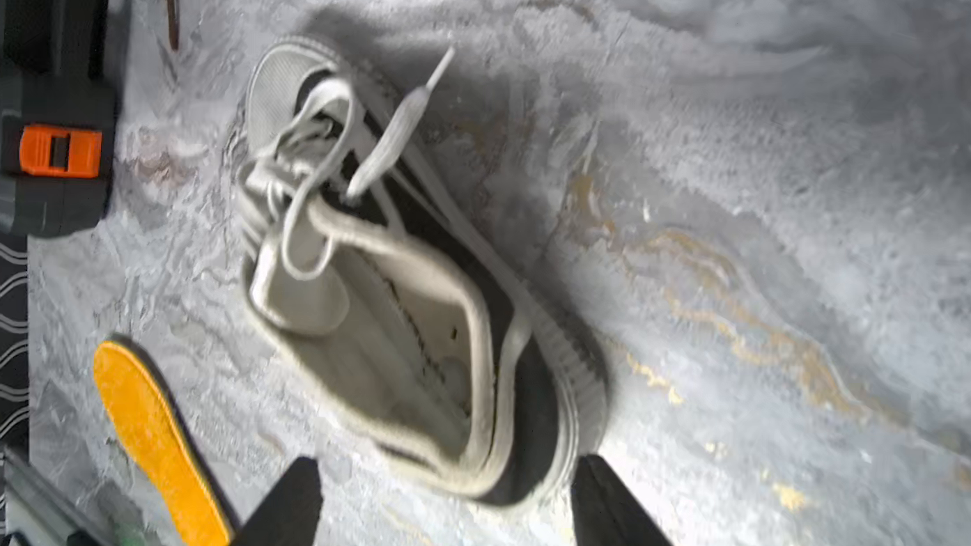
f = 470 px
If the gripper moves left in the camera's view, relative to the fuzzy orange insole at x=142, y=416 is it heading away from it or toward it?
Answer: toward it
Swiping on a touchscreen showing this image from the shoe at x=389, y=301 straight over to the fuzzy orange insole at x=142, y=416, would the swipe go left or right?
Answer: left
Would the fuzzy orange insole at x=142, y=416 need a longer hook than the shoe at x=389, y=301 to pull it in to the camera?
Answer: yes
